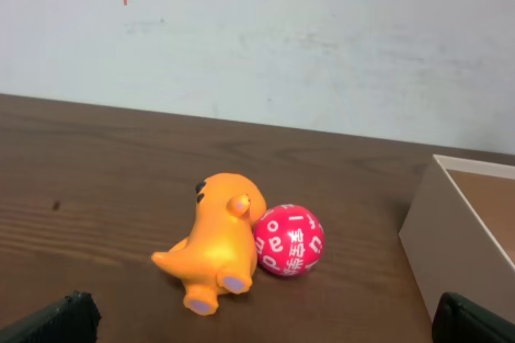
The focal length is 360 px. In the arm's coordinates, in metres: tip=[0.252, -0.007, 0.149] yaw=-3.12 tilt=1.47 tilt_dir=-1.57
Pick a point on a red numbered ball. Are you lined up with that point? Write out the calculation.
Red numbered ball: at (289, 232)
Spot straight below the gripper: below the image
Error right in the image ≈ 0.040 m
Error up in the image ≈ 0.164 m
Image right, in the arm's axes = (cos(yaw), sin(yaw)) = (cos(-3.12), sin(-3.12)) = (-1.000, -0.022)
Image up, in the arm's axes = (-sin(yaw), cos(yaw)) = (0.022, -1.000)
Move = error right × image right + error up × image up = 0.040 × (-1.000, -0.022) + 0.164 × (0.022, -1.000) = (-0.036, -0.165) m
Target = tip + move = (0.252, -0.007) + (-0.036, -0.165) = (0.216, -0.172) m
Length of the move = √((-0.036)² + (-0.165)²) = 0.169 m
Lined up (within 0.02 m)? 0.169 ≥ 0.02, so no
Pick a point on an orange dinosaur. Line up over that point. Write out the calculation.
Orange dinosaur: at (210, 260)
Spot straight below the gripper: below the image
Error right in the image ≈ -0.020 m
Error up in the image ≈ 0.124 m
Image right, in the arm's axes = (cos(yaw), sin(yaw)) = (cos(-3.12), sin(-3.12)) = (-1.000, -0.022)
Image up, in the arm's axes = (-sin(yaw), cos(yaw)) = (0.022, -1.000)
Move = error right × image right + error up × image up = -0.020 × (-1.000, -0.022) + 0.124 × (0.022, -1.000) = (0.023, -0.124) m
Target = tip + move = (0.252, -0.007) + (0.023, -0.124) = (0.275, -0.131) m
Length of the move = √(0.023² + (-0.124)²) = 0.126 m
Lined up already (within 0.02 m)? 0.126 ≥ 0.02, so no
